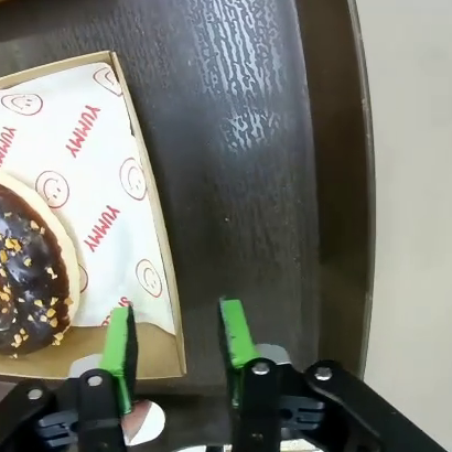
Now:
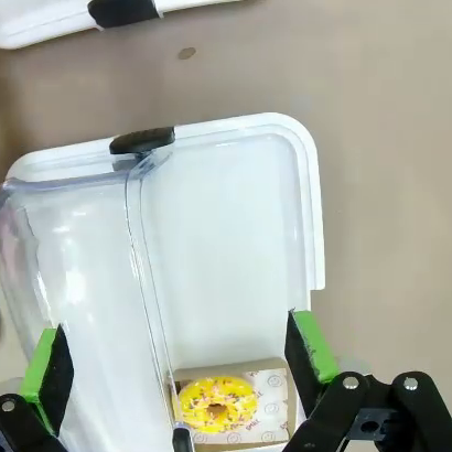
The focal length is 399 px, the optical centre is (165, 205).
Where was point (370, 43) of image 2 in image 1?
[417, 45]
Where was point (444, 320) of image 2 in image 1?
out of view
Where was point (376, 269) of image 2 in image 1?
[416, 279]
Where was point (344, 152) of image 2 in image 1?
[389, 158]
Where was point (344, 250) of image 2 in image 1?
[385, 259]
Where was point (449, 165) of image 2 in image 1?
out of view
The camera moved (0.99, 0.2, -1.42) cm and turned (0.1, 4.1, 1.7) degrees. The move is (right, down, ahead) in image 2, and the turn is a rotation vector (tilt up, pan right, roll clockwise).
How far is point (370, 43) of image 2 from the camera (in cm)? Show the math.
In image 1: (417, 45)
Lens distortion: too large to triangulate
Estimated depth ≈ 33.7 cm
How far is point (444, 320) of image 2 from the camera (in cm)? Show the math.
In image 1: out of view, so can't triangulate
Estimated depth ≈ 40.3 cm
